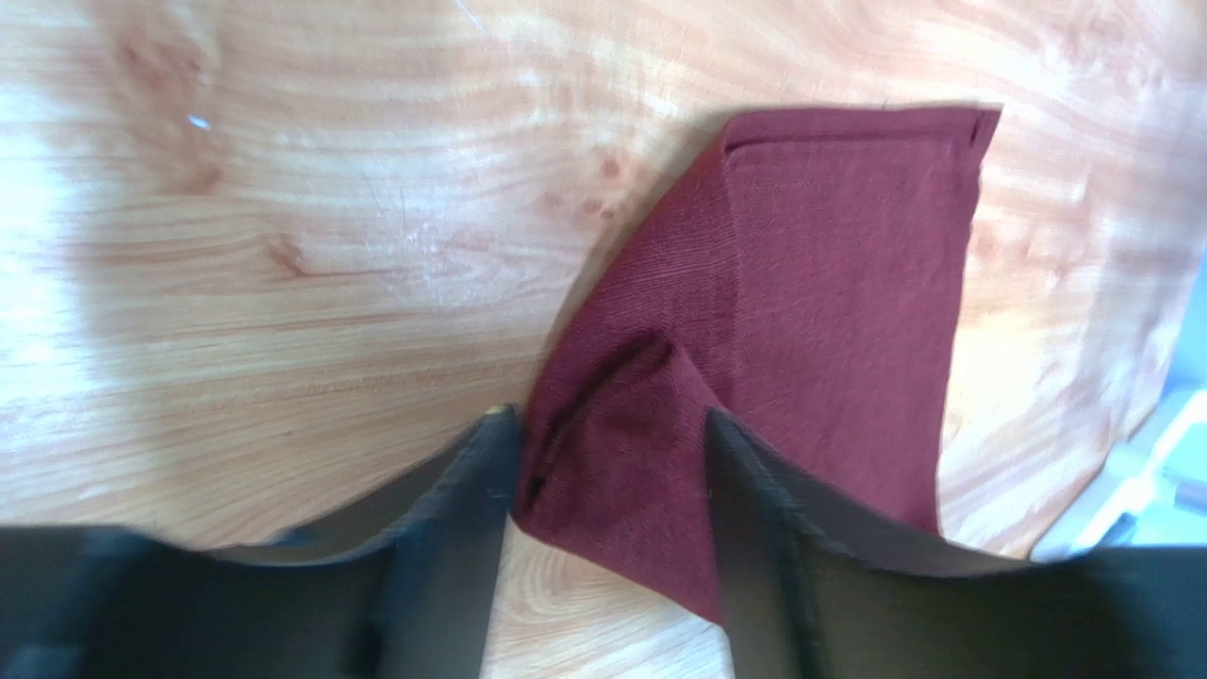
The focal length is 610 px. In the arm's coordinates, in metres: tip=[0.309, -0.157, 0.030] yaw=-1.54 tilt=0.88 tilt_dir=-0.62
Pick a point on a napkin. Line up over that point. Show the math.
Napkin: at (624, 425)
Spot straight below the gripper: (570, 404)
Gap right in the image ≈ 0.017 m
Gap up in the image ≈ -0.009 m
Image right, in the arm's axes = (cos(yaw), sin(yaw)) = (cos(-1.54), sin(-1.54)) = (0.031, -1.000)
Image up, in the arm's axes = (-sin(yaw), cos(yaw)) = (1.000, 0.031)
Move = gap right * image right + gap up * image up = 0.017 * (0.031, -1.000) + (-0.009) * (1.000, 0.031) = (-0.008, -0.017) m
New position = tip + move = (0.309, -0.157) + (-0.008, -0.017) = (0.301, -0.174) m
Distance to move = sqrt((-0.008)^2 + (-0.017)^2) = 0.019 m
Lined up already (within 0.02 m)? 0.019 < 0.02, so yes
